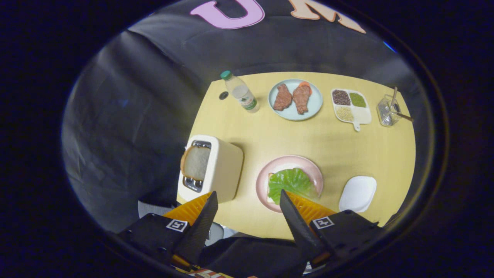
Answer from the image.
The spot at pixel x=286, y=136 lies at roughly 42.3 centimeters from the camera.
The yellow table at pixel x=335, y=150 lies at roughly 34.7 centimeters from the camera.
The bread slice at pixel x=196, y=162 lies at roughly 29.8 centimeters from the camera.
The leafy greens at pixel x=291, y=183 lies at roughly 35.1 centimeters from the camera.
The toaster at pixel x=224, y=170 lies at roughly 34.0 centimeters from the camera.
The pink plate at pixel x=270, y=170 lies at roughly 39.5 centimeters from the camera.
